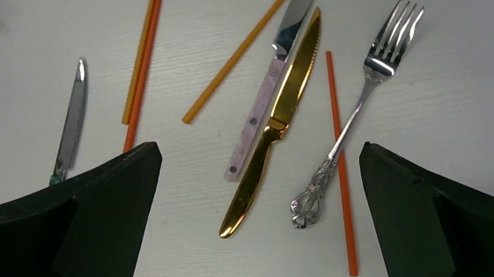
Compute the lateral displacement of the orange stick seen at (342, 161) from the center of the fingertips. In centimeters, please.
My estimate is 6.9 centimetres right.
Where does the gold knife seen at (279, 112) sit laterally compared with the fingertips in centimeters?
Close to 1.8 centimetres right.
side-to-side offset of the pink-handled knife seen at (287, 43) from fingertips
In centimeters, please.
From here, 2.5 centimetres right.
The gripper tips — how far from the silver fork seen at (366, 85) in centimeters?
16.6 centimetres.
Going 10 centimetres along the direction the fingers point: short of the orange stick seen at (342, 161) still?
No
